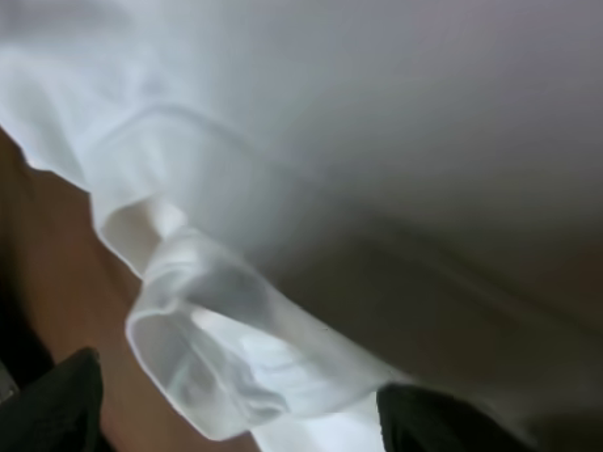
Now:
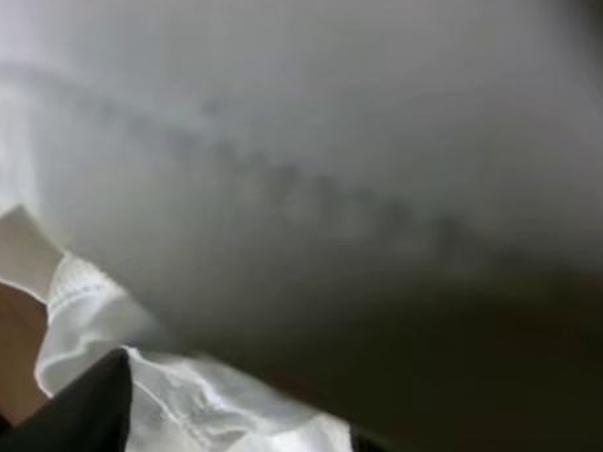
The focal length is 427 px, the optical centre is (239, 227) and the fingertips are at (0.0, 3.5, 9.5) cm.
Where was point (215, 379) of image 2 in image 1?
[267, 358]
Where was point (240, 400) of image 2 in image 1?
[286, 379]
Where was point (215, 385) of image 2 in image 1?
[267, 363]
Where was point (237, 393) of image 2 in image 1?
[284, 373]
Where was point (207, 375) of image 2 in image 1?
[261, 353]
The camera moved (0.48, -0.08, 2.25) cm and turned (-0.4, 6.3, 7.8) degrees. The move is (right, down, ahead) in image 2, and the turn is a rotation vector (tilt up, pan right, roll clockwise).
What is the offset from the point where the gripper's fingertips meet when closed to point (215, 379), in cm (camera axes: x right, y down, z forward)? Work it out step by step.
In image 1: (267, 358)
Lens distortion: small
Without the rotation = (267, 358) rotated by (0.4, -6.3, -7.8) degrees = (237, 353)
Disparity in y = 353 - 379 = -26 px
Pixels from centre = 353 - 227 = 126 px
Depth = (focal length * move down - pixels from centre * move ahead) / disparity = (427 * (-0.08) - 126 * 2.25) / (-26) = (-34.16 - 283.5) / (-26) = -317.66 / (-26) = 12.2 cm
Right of the camera = (x - centre x) * depth / focal length = (215 - 239) * 12.2 / 427 = -0.7 cm
Down from the camera = (y - centre y) * depth / focal length = (379 - 227) * 12.2 / 427 = 4.3 cm
Offset = (right, down, depth) - fingertips = (-0.7, 4.3, 12.2) - (0.0, 3.5, 9.5) = (-0.7, 0.8, 2.7) cm
If I closed now, would that point be between the fingertips? no
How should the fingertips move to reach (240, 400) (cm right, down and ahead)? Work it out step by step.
In image 1: (286, 379)
Lens distortion: small
Without the rotation = (286, 379) rotated by (0.4, -6.3, -7.8) degrees = (259, 370)
Disparity in y = 370 - 400 = -30 px
Pixels from centre = 370 - 227 = 143 px
Depth = (focal length * move down - pixels from centre * move ahead) / disparity = (427 * (-0.08) - 143 * 2.25) / (-30) = (-34.16 - 321.75) / (-30) = -355.91 / (-30) = 11.9 cm
Right of the camera = (x - centre x) * depth / focal length = (240 - 239) * 11.9 / 427 = 0.0 cm
Down from the camera = (y - centre y) * depth / focal length = (400 - 227) * 11.9 / 427 = 4.8 cm
Offset = (right, down, depth) - fingertips = (0.0, 4.8, 11.9) - (0.0, 3.5, 9.5) = (0.0, 1.3, 2.4) cm
If I closed now, would that point be between the fingertips? no
